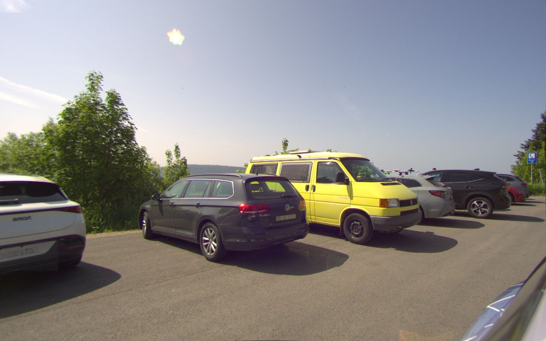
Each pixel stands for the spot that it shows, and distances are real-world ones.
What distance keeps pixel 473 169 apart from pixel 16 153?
50.3ft

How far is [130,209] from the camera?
30.4 feet

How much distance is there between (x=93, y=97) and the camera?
34.4 feet

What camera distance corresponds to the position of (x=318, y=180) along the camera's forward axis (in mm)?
6972

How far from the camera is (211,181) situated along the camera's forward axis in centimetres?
513

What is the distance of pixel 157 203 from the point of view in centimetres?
632

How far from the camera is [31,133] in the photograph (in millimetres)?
10465

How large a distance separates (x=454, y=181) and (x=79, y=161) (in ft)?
42.0

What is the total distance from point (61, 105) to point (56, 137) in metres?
1.08

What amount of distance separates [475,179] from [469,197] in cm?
63

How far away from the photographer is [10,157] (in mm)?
8900

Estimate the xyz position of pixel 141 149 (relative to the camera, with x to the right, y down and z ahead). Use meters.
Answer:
(-5.20, -0.69, 11.50)

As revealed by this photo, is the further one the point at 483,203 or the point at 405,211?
the point at 483,203

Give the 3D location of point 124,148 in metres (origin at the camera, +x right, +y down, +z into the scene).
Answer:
(-5.37, -0.67, 10.48)

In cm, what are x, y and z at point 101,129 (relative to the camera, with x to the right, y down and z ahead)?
(-571, -124, 961)

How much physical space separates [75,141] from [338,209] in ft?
32.1

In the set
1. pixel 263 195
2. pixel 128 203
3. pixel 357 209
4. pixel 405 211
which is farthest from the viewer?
pixel 128 203

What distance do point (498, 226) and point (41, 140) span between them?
14076 mm

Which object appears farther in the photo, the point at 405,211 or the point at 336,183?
the point at 336,183

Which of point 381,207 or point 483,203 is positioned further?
point 483,203

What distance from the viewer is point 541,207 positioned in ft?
40.3

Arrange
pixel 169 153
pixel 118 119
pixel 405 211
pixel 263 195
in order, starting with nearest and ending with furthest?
pixel 263 195, pixel 405 211, pixel 118 119, pixel 169 153

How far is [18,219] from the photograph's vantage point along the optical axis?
358 centimetres
